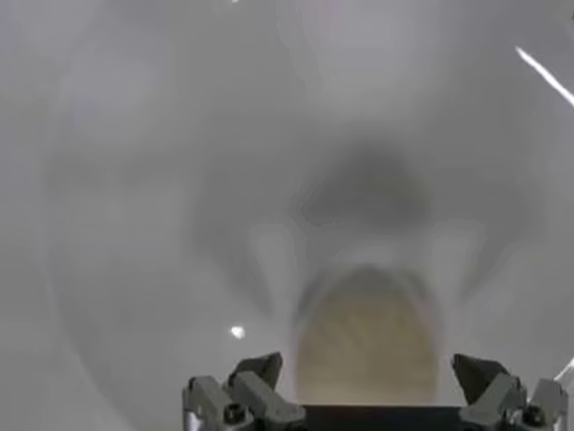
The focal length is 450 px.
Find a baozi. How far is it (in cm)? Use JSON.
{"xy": [367, 334], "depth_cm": 26.3}
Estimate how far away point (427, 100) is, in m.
0.257
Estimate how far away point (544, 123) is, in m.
0.261
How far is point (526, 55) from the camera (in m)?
0.253
